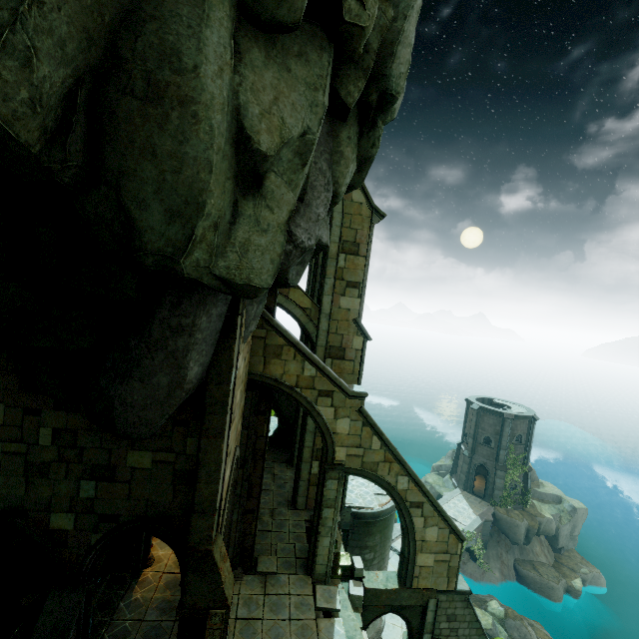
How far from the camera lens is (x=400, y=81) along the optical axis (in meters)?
8.70

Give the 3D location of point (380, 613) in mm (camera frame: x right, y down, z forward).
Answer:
(2504, 11993, 13031)

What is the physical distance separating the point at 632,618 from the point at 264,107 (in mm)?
57958

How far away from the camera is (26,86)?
359 cm

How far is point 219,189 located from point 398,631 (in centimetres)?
2573

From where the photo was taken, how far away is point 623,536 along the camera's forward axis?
51.3 m

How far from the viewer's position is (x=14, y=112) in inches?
144

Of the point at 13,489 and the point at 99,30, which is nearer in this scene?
the point at 99,30

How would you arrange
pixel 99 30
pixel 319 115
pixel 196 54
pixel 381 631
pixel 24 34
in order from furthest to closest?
1. pixel 381 631
2. pixel 319 115
3. pixel 196 54
4. pixel 99 30
5. pixel 24 34

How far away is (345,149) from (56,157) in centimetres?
677

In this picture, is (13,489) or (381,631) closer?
(13,489)

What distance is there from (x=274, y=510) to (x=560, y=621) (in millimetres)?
32777

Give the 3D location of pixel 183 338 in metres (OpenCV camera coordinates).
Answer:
(-2.79, 0.40, 6.54)

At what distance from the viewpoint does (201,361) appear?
715 centimetres

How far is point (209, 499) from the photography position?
305 inches

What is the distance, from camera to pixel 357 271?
16.2 meters

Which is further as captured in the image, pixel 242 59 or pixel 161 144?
pixel 242 59

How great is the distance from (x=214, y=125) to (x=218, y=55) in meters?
1.02

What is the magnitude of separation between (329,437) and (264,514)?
7012 mm

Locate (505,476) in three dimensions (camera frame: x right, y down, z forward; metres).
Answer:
(19.65, 16.60, 33.72)

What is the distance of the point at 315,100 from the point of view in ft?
21.3

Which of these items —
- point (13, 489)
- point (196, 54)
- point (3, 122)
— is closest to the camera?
point (3, 122)

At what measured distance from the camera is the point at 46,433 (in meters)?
7.30
